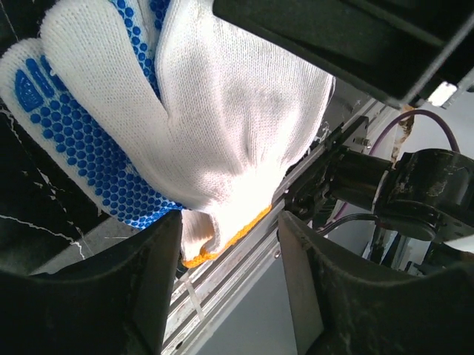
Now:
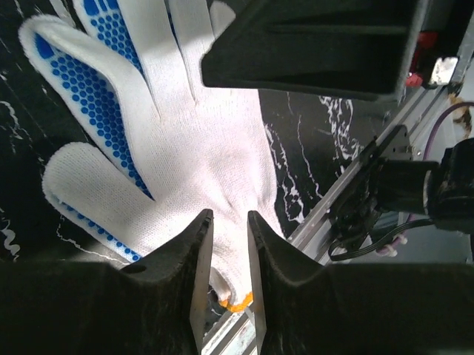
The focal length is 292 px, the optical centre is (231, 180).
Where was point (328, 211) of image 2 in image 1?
[286, 191]
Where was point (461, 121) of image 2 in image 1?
[404, 124]
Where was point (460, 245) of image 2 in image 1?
[367, 234]
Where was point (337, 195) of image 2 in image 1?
[297, 177]
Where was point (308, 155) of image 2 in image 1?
hidden
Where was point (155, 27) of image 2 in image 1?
out of view
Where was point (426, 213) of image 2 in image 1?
[372, 209]
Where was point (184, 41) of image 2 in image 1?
out of view
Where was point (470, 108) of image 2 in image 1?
[415, 114]
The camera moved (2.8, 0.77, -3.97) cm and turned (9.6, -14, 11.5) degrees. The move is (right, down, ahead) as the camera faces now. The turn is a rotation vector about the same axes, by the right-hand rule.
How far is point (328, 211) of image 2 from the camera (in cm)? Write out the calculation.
Same point in image 1: (286, 191)
Lens distortion: small
Corrected for the turn = (286, 191) rotated by (-9.6, 14, -11.5) degrees = (373, 224)
Disparity in x = 373 − 328 = 45 px
Pixels from centre = 373 − 231 = 142 px
Depth = (focal length × move right − pixels from centre × move ahead) ÷ disparity = (292 × 2.8 − 142 × (-3.97)) ÷ 45 = (817.6 − (-563.74)) ÷ 45 = 1381.34 ÷ 45 = 30.7 cm
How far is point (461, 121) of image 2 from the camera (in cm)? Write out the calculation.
Same point in image 1: (404, 124)
Lens distortion: small
Corrected for the turn = (404, 124) rotated by (-9.6, 14, -11.5) degrees = (497, 121)
Disparity in x = 497 − 461 = 36 px
Pixels from centre = 497 − 231 = 266 px
Depth = (focal length × move right − pixels from centre × move ahead) ÷ disparity = (292 × 2.8 − 266 × (-3.97)) ÷ 36 = (817.6 − (-1056.02)) ÷ 36 = 1873.62 ÷ 36 = 52.0 cm
